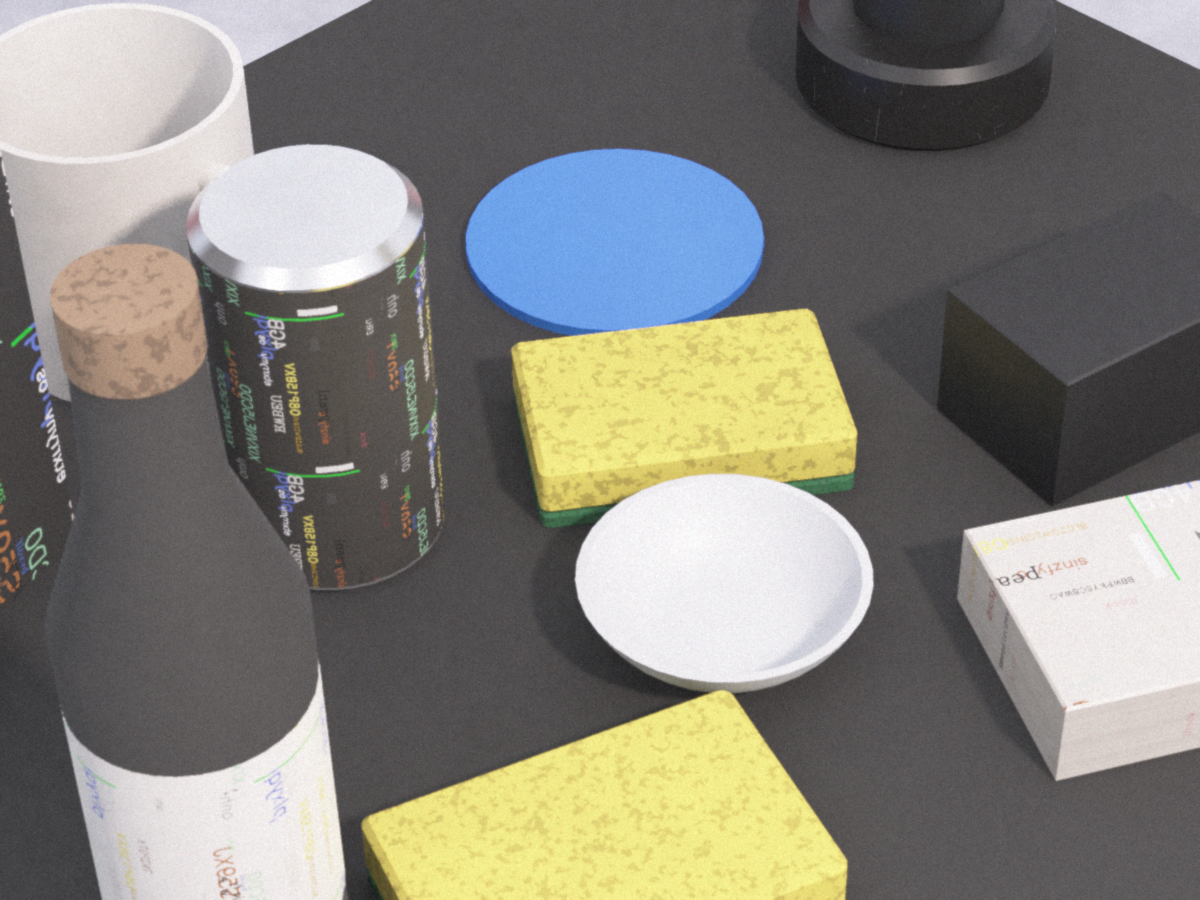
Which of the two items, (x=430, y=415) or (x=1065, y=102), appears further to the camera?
(x=1065, y=102)

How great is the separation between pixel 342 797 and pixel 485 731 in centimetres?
4.6

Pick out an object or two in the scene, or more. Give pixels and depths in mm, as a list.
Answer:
- box (1080,350): 820 mm
- bottle (180,616): 591 mm

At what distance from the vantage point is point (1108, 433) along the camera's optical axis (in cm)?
83.7

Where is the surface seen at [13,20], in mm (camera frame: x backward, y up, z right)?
(-2512, 395, -539)

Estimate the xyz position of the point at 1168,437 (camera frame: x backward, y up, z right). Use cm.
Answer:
(-85.8, 0.4, 17.8)

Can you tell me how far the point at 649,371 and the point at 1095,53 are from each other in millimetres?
272

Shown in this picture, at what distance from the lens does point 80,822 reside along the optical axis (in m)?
0.755

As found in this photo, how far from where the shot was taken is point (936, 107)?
0.966m

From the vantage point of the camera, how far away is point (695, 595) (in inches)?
31.93

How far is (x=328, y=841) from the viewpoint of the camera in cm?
66.2

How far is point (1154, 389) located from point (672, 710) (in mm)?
196

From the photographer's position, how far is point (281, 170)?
0.774 metres

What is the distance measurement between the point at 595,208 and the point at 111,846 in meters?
0.378

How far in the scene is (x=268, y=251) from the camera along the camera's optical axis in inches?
29.36

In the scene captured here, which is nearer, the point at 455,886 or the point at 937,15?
the point at 455,886

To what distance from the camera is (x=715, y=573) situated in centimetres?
81.8

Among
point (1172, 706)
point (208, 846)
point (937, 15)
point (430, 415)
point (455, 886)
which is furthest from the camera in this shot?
point (937, 15)
